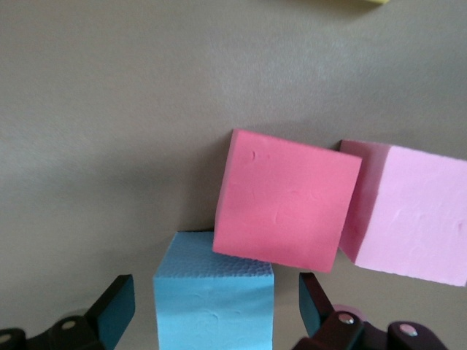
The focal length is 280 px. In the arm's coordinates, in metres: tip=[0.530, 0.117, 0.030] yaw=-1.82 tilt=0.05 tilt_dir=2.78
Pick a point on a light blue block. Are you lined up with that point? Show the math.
Light blue block: at (213, 302)
Going straight down, the gripper lands at: (216, 278)
Offset right in the picture ≈ 0.000 m
Offset up in the picture ≈ 0.003 m
Picture right, in the arm's axes = (cos(yaw), sin(yaw)) = (cos(-1.82), sin(-1.82)) = (-0.247, -0.969)
Picture up, in the arm's axes = (-sin(yaw), cos(yaw)) = (0.969, -0.247)
Move = offset right × picture right + offset up × picture up = 0.000 × (-0.247, -0.969) + 0.003 × (0.969, -0.247) = (0.003, -0.001) m
New position = tip + move = (0.530, 0.117) + (0.003, -0.001) = (0.533, 0.116) m
Length of the move = √(0.003² + (-0.001)²) = 0.003 m
Lined up (within 0.02 m)? 0.003 < 0.02, so yes
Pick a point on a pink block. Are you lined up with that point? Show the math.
Pink block: at (408, 211)
Going straight down, the gripper lands at: (216, 278)
Offset right in the picture ≈ 0.094 m
Offset up in the picture ≈ 0.046 m
Picture right, in the arm's axes = (cos(yaw), sin(yaw)) = (cos(-1.82), sin(-1.82)) = (-0.247, -0.969)
Picture up, in the arm's axes = (-sin(yaw), cos(yaw)) = (0.969, -0.247)
Move = offset right × picture right + offset up × picture up = 0.094 × (-0.247, -0.969) + 0.046 × (0.969, -0.247) = (0.021, -0.102) m
New position = tip + move = (0.530, 0.117) + (0.021, -0.102) = (0.551, 0.015) m
Length of the move = √(0.021² + (-0.102)²) = 0.104 m
Lined up (within 0.02 m)? 0.104 ≥ 0.02, so no
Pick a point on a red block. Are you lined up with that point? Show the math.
Red block: at (284, 199)
Going straight down, the gripper lands at: (216, 278)
Offset right in the picture ≈ 0.034 m
Offset up in the picture ≈ 0.053 m
Picture right, in the arm's axes = (cos(yaw), sin(yaw)) = (cos(-1.82), sin(-1.82)) = (-0.247, -0.969)
Picture up, in the arm's axes = (-sin(yaw), cos(yaw)) = (0.969, -0.247)
Move = offset right × picture right + offset up × picture up = 0.034 × (-0.247, -0.969) + 0.053 × (0.969, -0.247) = (0.043, -0.046) m
New position = tip + move = (0.530, 0.117) + (0.043, -0.046) = (0.573, 0.071) m
Length of the move = √(0.043² + (-0.046)²) = 0.063 m
Lined up (within 0.02 m)? 0.063 ≥ 0.02, so no
